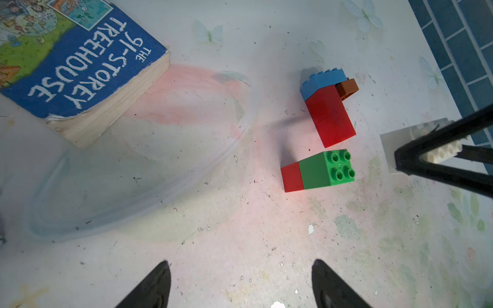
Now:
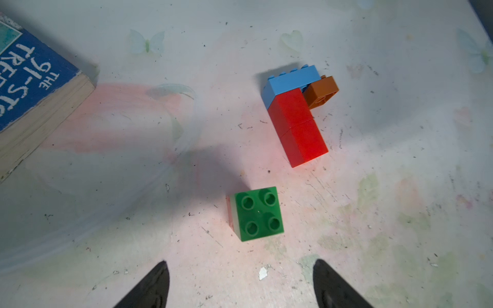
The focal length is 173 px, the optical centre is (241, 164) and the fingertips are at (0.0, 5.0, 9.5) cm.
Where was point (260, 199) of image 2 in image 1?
[341, 156]
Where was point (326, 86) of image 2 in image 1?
[350, 86]
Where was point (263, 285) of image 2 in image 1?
[312, 238]
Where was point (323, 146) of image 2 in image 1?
[352, 131]
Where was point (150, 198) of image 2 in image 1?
[223, 167]
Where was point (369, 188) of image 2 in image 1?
[375, 166]
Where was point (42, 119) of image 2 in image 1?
[135, 88]
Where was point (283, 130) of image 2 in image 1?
[321, 117]
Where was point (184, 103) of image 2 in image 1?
[243, 88]
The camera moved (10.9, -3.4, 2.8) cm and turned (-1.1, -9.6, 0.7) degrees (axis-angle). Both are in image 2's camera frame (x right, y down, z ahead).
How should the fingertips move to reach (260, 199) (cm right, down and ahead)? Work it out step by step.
Match in image 1: (341, 156)
Lens distortion: small
With the camera's turn undone = (341, 156) rotated by (1.1, 9.6, -0.7) degrees = (384, 150)
Disparity in x = 384 − 260 = 124 px
Pixels from centre = 384 − 241 = 143 px
Depth = (focal length × move right − pixels from centre × move ahead) / disparity = (173 × 10.9 − 143 × 2.8) / 124 = (1885.7 − 400.4) / 124 = 1485.3 / 124 = 12.0 cm
Right of the camera ≈ 1.4 cm
Down from the camera ≈ 2.3 cm
Offset = (right, down, depth) − fingertips = (1.4, 2.3, 12.0) − (0.0, 5.0, 9.5) = (1.4, -2.7, 2.5) cm
Is that point where the fingertips would close? no
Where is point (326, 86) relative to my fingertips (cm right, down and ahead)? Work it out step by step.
Match in image 1: (350, 86)
Lens distortion: small
With the camera's turn undone = (350, 86) rotated by (1.1, 9.6, -0.7) degrees = (396, 69)
Disparity in x = 396 − 326 = 70 px
Pixels from centre = 396 − 241 = 155 px
Depth = (focal length × move right − pixels from centre × move ahead) / disparity = (173 × 10.9 − 155 × 2.8) / 70 = (1885.7 − 434) / 70 = 1451.7 / 70 = 20.7 cm
Right of the camera ≈ 10.3 cm
Down from the camera ≈ -8.7 cm
Offset = (right, down, depth) − fingertips = (10.3, -8.7, 20.7) − (0.0, 5.0, 9.5) = (10.3, -13.7, 11.2) cm
Is that point where the fingertips would close? no
